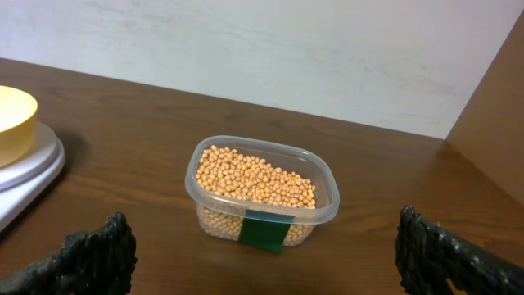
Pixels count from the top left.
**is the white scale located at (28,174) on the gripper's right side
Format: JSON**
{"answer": false}

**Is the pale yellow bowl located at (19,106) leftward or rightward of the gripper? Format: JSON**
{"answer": "left"}

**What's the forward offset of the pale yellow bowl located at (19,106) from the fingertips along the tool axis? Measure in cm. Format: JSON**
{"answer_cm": 20.1}

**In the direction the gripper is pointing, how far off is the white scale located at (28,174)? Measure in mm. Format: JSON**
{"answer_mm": 155}

